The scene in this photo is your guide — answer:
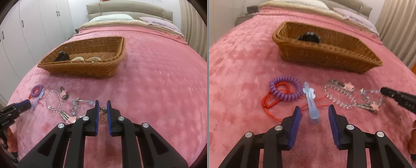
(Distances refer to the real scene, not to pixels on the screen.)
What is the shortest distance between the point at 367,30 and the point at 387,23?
1051mm

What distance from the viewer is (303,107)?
14.9cm

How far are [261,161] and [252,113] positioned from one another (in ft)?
0.212

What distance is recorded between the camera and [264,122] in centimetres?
11.5

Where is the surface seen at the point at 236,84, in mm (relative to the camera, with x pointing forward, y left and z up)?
(140, 131, -1)

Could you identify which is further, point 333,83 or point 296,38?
point 296,38

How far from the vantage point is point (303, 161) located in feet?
0.302

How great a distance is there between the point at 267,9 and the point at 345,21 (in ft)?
3.070

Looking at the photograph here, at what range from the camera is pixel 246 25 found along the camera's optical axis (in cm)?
37.8

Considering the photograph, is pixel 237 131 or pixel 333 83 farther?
pixel 333 83

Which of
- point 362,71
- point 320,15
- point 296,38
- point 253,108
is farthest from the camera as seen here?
point 320,15

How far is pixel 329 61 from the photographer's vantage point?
22.6 cm

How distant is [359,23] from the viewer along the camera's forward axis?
110.9 centimetres

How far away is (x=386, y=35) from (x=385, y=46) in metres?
0.269

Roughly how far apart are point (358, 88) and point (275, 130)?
0.201 m

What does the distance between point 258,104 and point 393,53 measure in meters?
2.259

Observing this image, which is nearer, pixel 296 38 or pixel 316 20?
pixel 296 38

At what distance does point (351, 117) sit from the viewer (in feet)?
0.508

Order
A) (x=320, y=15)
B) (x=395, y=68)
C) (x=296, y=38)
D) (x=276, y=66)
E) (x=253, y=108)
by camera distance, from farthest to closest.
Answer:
(x=320, y=15), (x=395, y=68), (x=296, y=38), (x=276, y=66), (x=253, y=108)

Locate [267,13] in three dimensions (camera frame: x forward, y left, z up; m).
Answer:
(0.672, 0.404, 0.615)

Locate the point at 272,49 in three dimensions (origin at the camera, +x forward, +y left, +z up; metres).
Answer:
(0.243, 0.104, 0.091)

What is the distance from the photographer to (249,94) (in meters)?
0.136

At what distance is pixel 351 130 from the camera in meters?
0.071
